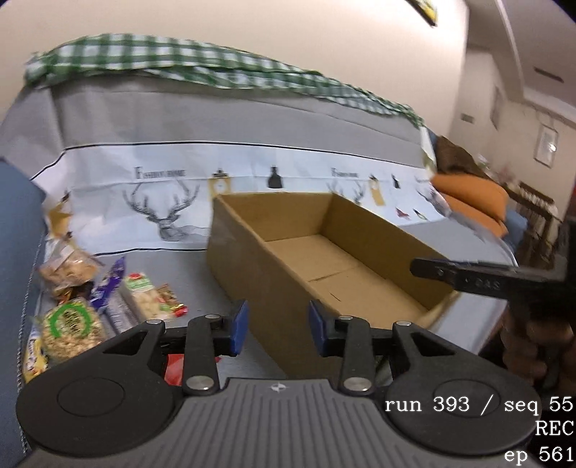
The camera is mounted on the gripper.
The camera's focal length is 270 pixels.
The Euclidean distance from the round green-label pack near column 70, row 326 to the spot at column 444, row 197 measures 1.529m.
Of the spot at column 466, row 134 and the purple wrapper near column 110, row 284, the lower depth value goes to the purple wrapper near column 110, row 284.
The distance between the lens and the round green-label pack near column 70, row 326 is 0.225m.
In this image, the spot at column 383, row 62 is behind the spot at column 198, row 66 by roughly 0.522m.
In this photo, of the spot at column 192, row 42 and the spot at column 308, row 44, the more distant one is the spot at column 308, row 44.
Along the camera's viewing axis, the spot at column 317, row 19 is 0.781m out.
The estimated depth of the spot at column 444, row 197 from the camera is 1.222m.
